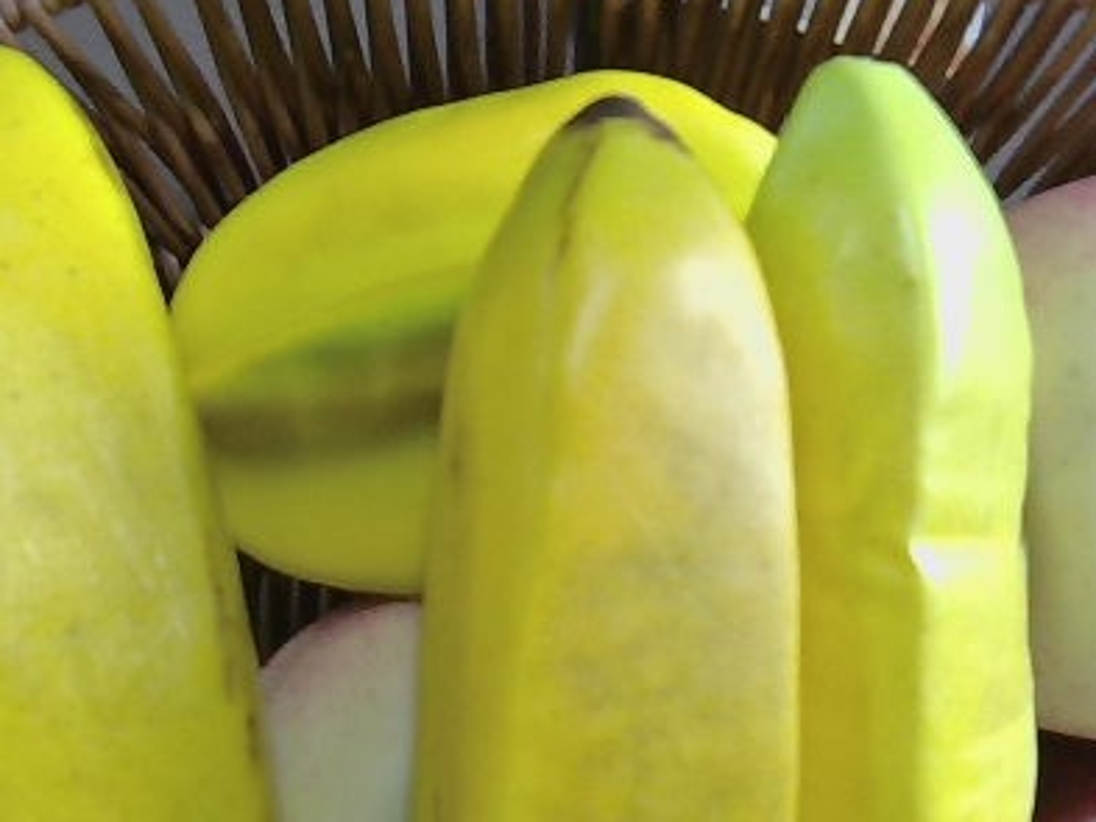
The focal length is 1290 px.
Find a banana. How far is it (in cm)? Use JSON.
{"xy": [606, 689], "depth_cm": 12.5}
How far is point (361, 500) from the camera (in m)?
0.172
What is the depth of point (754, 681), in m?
0.127
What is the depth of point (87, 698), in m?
0.144
